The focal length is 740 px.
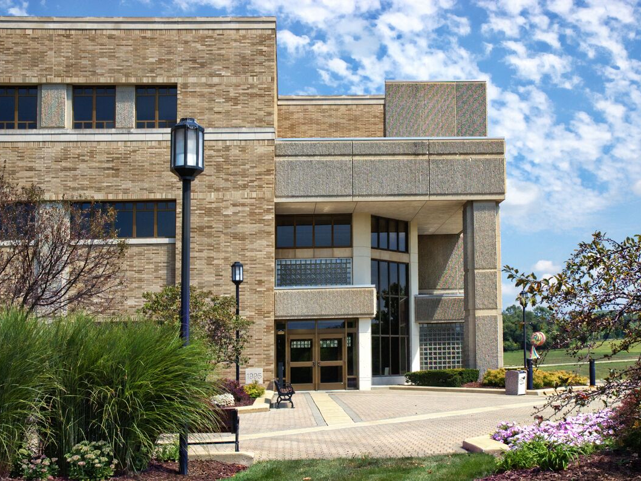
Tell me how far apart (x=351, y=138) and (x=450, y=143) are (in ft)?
13.7

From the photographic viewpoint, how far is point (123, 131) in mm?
29881

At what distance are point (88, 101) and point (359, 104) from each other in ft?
41.6

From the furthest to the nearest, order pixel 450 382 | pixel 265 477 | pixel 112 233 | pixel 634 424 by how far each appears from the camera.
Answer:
pixel 450 382, pixel 112 233, pixel 265 477, pixel 634 424

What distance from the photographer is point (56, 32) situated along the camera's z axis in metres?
30.1

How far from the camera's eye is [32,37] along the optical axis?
3006 centimetres

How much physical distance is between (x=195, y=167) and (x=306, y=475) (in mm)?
4539

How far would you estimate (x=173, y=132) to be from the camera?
34.6 feet

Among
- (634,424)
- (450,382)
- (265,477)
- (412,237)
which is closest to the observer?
(634,424)

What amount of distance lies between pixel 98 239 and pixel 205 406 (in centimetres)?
1646

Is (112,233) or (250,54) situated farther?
(250,54)

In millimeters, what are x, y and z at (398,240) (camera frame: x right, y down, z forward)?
(3678, 0, 34903)

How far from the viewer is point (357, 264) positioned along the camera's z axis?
32.4m

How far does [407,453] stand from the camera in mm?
12060

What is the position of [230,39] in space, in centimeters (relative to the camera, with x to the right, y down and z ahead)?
(-370, -828, 3055)

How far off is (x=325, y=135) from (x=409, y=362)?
11.5 m

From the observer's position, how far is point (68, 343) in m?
9.10

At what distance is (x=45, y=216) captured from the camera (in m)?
22.2

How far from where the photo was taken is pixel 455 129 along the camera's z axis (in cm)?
3435

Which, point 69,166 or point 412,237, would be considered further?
point 412,237

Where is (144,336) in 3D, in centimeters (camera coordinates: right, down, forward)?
(-218, 118, 920)

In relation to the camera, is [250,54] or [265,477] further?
[250,54]

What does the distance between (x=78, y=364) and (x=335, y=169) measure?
2255 cm
